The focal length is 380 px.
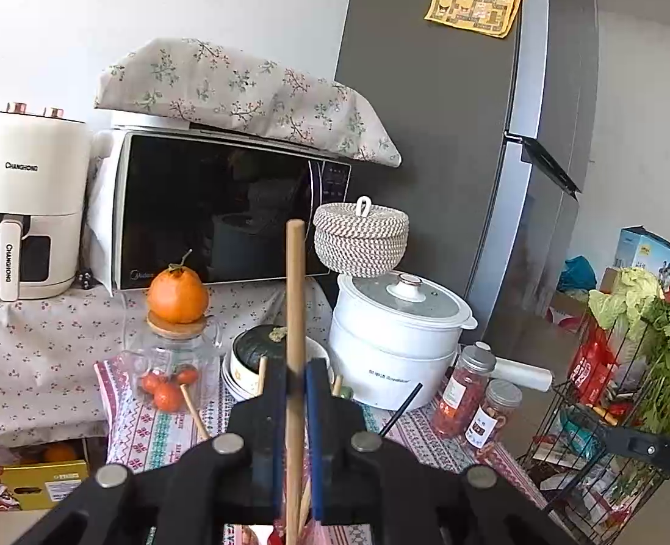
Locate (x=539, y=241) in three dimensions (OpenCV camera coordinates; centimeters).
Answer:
(53.5, -8.1, 87.1)

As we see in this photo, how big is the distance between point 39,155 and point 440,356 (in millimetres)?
673

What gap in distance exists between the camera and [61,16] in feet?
1.56

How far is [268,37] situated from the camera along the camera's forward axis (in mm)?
831

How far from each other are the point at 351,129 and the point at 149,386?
565 millimetres

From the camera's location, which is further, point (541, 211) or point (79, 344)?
point (541, 211)

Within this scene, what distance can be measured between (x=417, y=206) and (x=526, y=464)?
0.62m

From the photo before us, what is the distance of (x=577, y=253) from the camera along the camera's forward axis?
2.44 metres

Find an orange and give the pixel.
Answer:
[178,294]

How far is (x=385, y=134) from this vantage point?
2.354ft

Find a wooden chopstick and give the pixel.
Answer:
(294, 319)

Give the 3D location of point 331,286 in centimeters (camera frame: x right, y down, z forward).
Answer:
(-0.8, 3.4, 89.1)

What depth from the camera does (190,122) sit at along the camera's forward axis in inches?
19.50

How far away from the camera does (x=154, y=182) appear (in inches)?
19.26

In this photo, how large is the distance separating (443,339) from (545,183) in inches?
19.92

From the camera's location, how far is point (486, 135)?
715 mm

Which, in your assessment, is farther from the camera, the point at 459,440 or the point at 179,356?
the point at 459,440

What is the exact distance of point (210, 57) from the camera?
460 millimetres

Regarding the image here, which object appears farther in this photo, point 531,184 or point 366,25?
point 366,25
